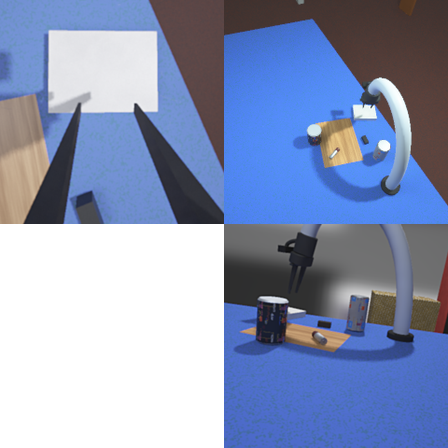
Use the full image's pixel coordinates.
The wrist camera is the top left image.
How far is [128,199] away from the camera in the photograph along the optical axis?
274 mm

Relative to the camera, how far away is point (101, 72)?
19.9cm

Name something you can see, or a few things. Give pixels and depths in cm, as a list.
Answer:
- block [90, 216]: 24.9 cm
- box [102, 71]: 19.9 cm

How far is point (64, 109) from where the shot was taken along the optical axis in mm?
205

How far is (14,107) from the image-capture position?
0.218 m

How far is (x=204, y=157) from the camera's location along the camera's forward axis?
27.5 centimetres

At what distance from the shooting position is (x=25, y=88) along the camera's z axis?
0.214 m

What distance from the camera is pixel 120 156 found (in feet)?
0.844

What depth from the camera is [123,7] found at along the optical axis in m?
0.203
